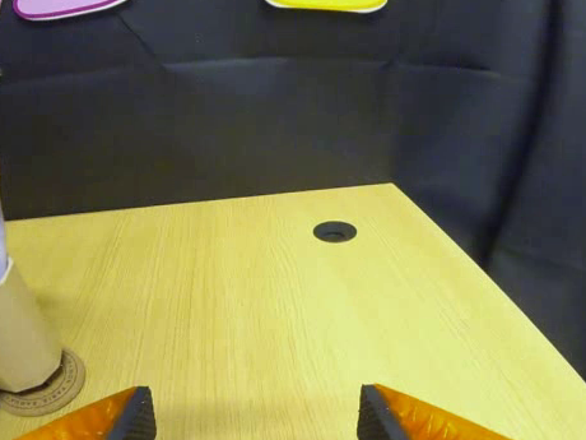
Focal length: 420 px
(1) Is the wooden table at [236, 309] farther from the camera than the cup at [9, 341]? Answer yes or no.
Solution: yes
